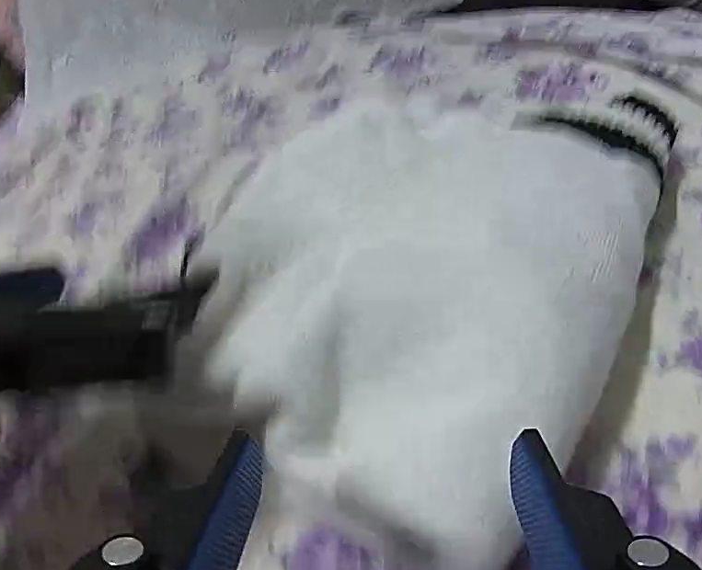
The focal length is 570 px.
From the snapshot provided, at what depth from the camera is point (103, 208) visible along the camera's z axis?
0.448m

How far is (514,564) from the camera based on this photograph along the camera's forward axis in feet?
0.475

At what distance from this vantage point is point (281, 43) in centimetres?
63.9

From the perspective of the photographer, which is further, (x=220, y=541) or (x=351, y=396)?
(x=351, y=396)

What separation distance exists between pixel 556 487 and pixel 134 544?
0.234ft

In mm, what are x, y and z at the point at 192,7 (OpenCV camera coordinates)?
(-249, -426, 779)

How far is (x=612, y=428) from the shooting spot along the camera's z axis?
6.84 inches

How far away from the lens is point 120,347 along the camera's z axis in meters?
0.147

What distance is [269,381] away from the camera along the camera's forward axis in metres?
0.173

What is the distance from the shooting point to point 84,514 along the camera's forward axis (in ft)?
0.674

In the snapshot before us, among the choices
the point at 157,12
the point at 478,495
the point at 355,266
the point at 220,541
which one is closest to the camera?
the point at 220,541

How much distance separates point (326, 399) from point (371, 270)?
0.152ft

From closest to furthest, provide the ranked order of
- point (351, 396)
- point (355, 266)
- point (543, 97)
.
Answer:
point (351, 396) → point (355, 266) → point (543, 97)

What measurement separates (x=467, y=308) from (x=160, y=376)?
92mm

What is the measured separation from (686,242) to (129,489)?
0.888 feet

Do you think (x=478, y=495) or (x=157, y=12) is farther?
(x=157, y=12)

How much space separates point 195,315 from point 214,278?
22 mm

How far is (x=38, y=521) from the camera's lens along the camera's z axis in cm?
20.5

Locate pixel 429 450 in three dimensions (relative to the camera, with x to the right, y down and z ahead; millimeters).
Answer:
(20, 43, 143)

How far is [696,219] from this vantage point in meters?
0.242

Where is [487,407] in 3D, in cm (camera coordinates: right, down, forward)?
(3.6, 3.3, 14.5)

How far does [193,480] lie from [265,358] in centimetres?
6.8

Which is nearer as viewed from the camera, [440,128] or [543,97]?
[440,128]
